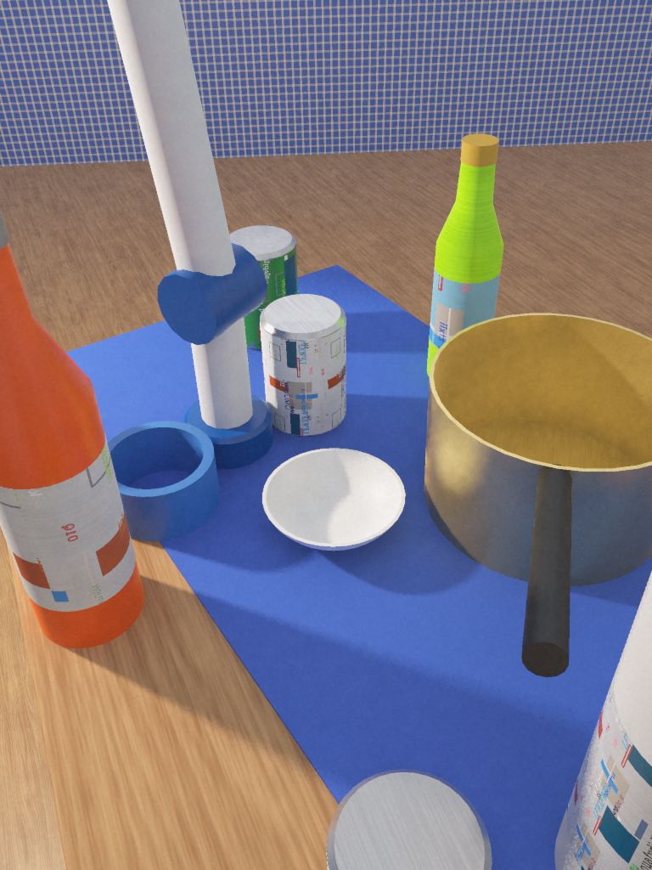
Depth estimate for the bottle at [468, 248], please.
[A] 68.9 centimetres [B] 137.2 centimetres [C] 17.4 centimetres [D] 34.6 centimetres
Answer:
[A] 68.9 centimetres
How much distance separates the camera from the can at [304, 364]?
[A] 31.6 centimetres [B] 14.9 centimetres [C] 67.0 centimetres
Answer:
[C] 67.0 centimetres
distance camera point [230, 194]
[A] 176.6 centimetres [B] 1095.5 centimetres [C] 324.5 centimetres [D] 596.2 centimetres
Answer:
[C] 324.5 centimetres
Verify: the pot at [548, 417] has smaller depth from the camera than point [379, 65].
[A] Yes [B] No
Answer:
[A] Yes
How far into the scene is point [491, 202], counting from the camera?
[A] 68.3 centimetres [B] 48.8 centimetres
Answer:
[A] 68.3 centimetres
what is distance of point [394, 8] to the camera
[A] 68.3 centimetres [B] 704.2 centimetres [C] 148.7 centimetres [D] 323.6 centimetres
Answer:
[D] 323.6 centimetres
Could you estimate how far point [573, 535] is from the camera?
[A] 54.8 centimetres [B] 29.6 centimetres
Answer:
[A] 54.8 centimetres
